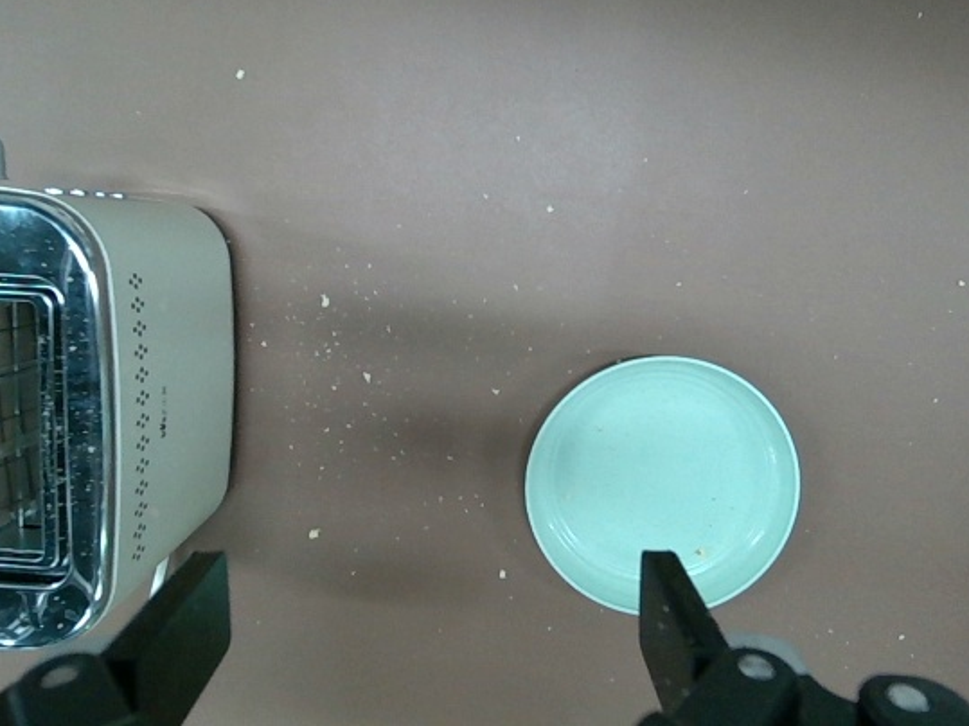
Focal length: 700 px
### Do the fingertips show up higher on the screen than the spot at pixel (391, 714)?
yes

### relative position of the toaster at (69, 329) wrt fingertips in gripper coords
7.7 inches to the left, 1.3 inches up, 7.3 inches forward

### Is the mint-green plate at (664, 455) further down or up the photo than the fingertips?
up

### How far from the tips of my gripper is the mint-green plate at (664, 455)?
15.3 inches

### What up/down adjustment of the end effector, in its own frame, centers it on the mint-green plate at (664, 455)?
3.3 inches down

